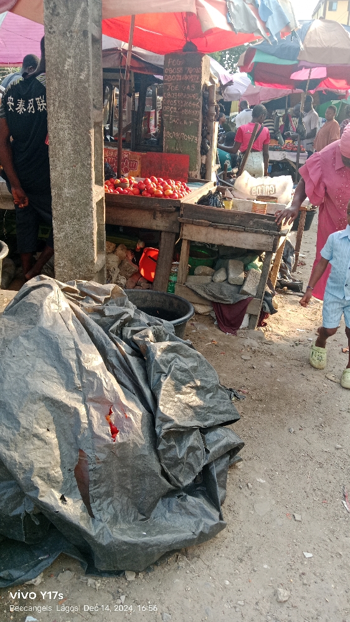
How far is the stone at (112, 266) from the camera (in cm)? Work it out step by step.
Opposite edges: (112, 253), (113, 283)
Physical span ~ 34.9 cm
Span in the image = sqrt((113 - 112)**2 + (283 - 253)**2) = 30 px
Focal length ~ 460 px
Distance = focal length * physical span / span in the image = 460 * 34.9 / 30 = 535.1 cm
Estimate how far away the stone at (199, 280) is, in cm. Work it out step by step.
Opposite edges: (186, 279), (211, 280)
Physical span ~ 28.6 cm
Span in the image = sqrt((211 - 186)**2 + (280 - 279)**2) = 25 px
Distance = focal length * physical span / span in the image = 460 * 28.6 / 25 = 526.2 cm
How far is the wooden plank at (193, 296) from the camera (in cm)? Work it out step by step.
Opposite edges: (175, 285), (210, 305)
Physical span ~ 45.6 cm
Span in the image = sqrt((210 - 175)**2 + (305 - 285)**2) = 40 px
Distance = focal length * physical span / span in the image = 460 * 45.6 / 40 = 524.4 cm
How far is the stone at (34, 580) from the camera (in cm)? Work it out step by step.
Opposite edges: (23, 584), (43, 573)
Physical span ~ 10.4 cm
Span in the image = sqrt((43 - 23)**2 + (584 - 573)**2) = 23 px
Distance = focal length * physical span / span in the image = 460 * 10.4 / 23 = 208.0 cm
